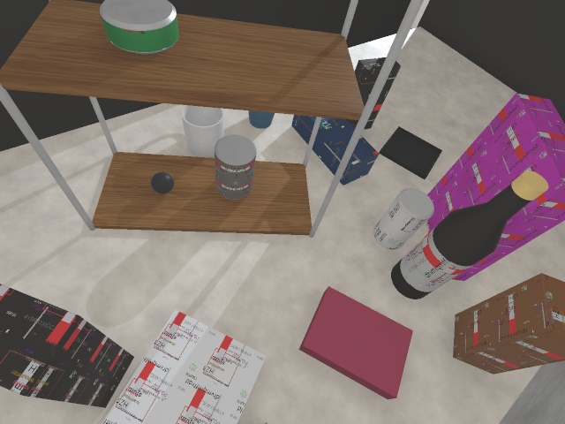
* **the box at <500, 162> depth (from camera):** 503 mm.
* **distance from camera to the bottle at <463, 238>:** 439 mm.
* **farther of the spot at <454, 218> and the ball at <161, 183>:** The ball at <161, 183>.
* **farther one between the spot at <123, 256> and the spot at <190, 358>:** The spot at <123, 256>.
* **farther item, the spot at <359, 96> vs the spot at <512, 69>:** The spot at <512, 69>.
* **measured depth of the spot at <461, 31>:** 1100 mm.
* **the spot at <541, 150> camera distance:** 432 mm.
